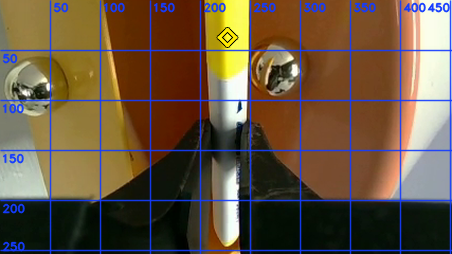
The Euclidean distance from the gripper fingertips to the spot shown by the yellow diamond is 4.3 cm.
